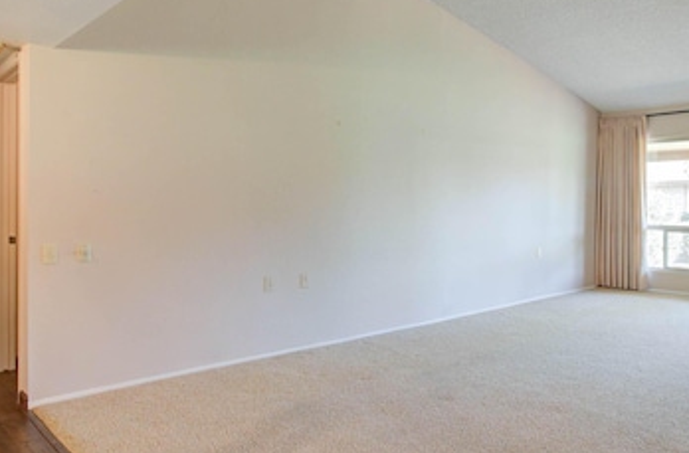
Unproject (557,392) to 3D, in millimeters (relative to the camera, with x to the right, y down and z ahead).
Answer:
(1411, 1093, 3740)

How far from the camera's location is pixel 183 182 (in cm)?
422

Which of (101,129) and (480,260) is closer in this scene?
(101,129)

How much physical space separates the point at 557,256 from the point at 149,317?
5293mm

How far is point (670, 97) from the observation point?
23.2ft

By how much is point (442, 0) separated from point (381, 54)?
954 mm

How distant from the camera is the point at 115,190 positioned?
13.0 feet

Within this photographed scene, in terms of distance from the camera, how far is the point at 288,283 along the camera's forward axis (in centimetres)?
482

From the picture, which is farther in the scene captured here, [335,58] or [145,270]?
[335,58]

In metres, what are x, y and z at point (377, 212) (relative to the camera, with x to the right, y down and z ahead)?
(0.32, -0.13, 5.33)

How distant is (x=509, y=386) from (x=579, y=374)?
2.03ft

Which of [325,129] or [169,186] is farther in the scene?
[325,129]

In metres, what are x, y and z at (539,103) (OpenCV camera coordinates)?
(2.45, -1.54, 7.03)

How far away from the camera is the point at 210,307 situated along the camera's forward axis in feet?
14.5

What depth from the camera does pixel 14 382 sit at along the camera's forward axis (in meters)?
4.26

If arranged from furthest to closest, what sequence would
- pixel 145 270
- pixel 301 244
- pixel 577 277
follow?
1. pixel 577 277
2. pixel 301 244
3. pixel 145 270

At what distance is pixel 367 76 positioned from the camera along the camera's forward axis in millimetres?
5226

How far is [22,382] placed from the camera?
149 inches

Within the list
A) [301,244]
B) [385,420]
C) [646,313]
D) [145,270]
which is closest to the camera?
[385,420]

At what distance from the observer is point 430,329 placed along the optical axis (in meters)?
5.55

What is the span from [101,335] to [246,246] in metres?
1.17

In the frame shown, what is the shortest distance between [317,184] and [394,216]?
92 cm

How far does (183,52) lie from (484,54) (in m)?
3.46
